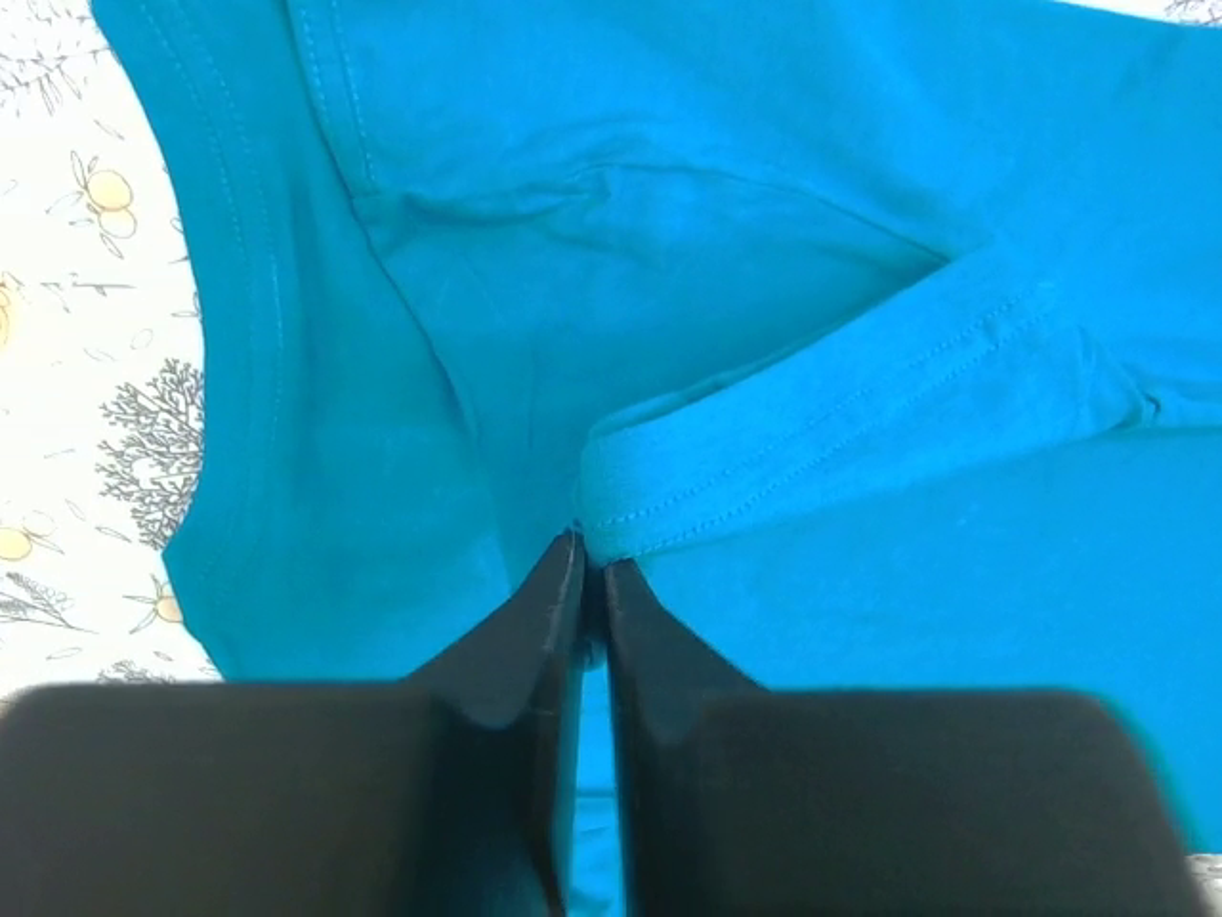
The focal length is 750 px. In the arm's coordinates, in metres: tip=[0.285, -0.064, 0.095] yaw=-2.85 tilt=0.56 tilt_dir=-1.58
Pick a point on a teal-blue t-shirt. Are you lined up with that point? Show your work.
Teal-blue t-shirt: at (715, 285)
Spot straight below the gripper: (545, 437)
Error right in the picture ≈ 0.050 m
Error up in the picture ≈ 0.044 m
Picture right, in the arm's axes = (cos(yaw), sin(yaw)) = (cos(-2.85), sin(-2.85)) = (-0.958, -0.287)
Picture up, in the arm's axes = (-sin(yaw), cos(yaw)) = (0.287, -0.958)
Move = error right * picture right + error up * picture up = 0.050 * (-0.958, -0.287) + 0.044 * (0.287, -0.958) = (-0.035, -0.057) m
Target = tip + move = (0.285, -0.064) + (-0.035, -0.057) = (0.250, -0.121) m
Distance to move = sqrt((-0.035)^2 + (-0.057)^2) = 0.067 m
Lined up (within 0.02 m)? 0.067 >= 0.02, so no
